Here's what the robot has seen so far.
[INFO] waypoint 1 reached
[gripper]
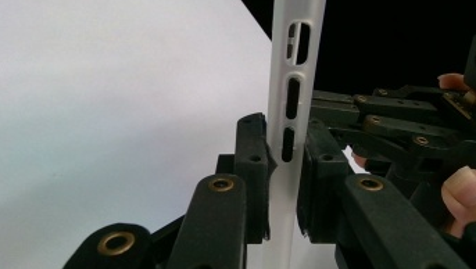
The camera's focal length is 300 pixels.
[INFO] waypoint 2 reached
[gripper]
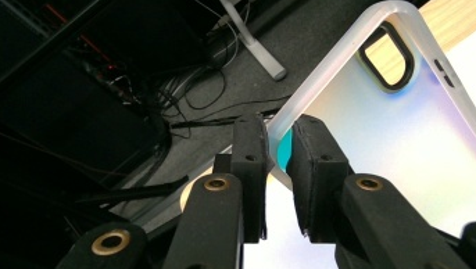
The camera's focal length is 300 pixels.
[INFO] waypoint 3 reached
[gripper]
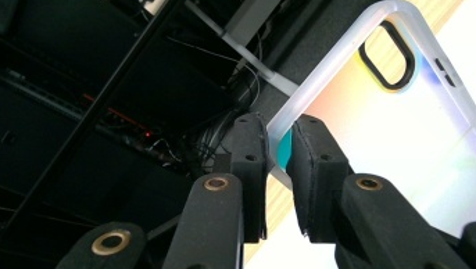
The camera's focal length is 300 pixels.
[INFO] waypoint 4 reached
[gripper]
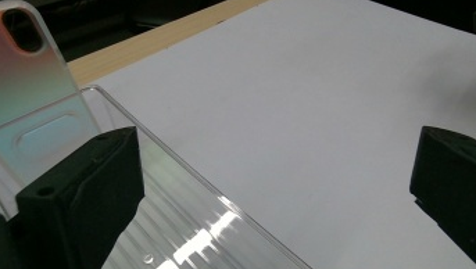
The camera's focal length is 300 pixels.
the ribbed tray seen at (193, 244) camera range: 24 cm
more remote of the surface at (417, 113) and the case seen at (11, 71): the surface at (417, 113)
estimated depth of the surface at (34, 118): 25 cm
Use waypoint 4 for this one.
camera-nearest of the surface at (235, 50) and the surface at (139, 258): the surface at (139, 258)
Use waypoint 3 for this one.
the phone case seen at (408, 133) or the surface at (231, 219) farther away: the phone case seen at (408, 133)
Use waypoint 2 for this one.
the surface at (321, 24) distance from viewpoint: 144 cm
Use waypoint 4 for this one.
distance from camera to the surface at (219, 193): 27 cm
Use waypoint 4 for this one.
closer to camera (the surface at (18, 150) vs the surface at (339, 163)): the surface at (18, 150)
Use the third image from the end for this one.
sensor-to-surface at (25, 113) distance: 109 cm
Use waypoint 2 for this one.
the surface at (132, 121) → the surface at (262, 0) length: 109 cm
